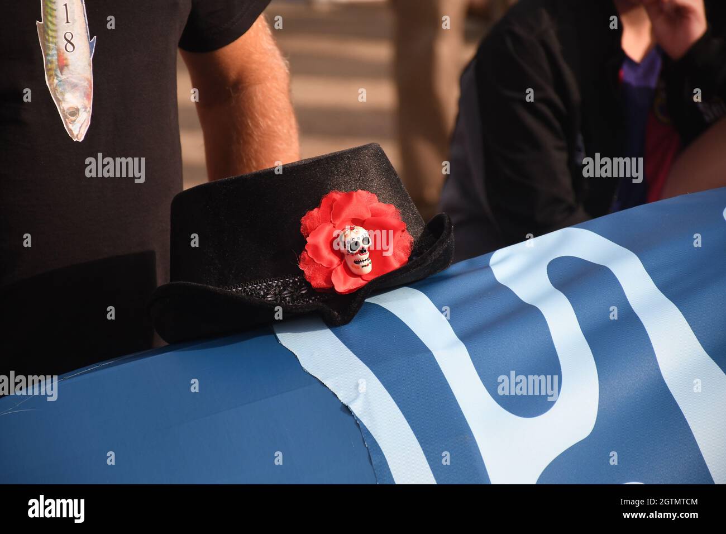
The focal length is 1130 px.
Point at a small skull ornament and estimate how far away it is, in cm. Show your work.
Position in the image: (356, 249)
Edge pixels: (350, 226), (362, 274)
Apparent span = sqrt((362 - 350)^2 + (274 - 226)^2) = 49 px
True span ≈ 4.7 cm
Distance = focal length * true span / apparent span = 1130 * 4.7 / 49 = 108.4 cm
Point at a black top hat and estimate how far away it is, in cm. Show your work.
Position in the image: (273, 244)
Edge pixels: (156, 290), (443, 214)
Apparent span = sqrt((443 - 156)^2 + (290 - 214)^2) = 297 px
True span ≈ 28.9 cm
Distance = focal length * true span / apparent span = 1130 * 28.9 / 297 = 110.0 cm
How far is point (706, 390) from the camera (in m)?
1.110
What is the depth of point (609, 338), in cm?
112.2
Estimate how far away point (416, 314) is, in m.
1.117
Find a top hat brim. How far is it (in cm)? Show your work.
Position in the image: (262, 309)
Edge pixels: (155, 325), (452, 257)
Apparent span = sqrt((452 - 155)^2 + (325 - 257)^2) = 305 px
True span ≈ 29.4 cm
Distance = focal length * true span / apparent span = 1130 * 29.4 / 305 = 108.9 cm
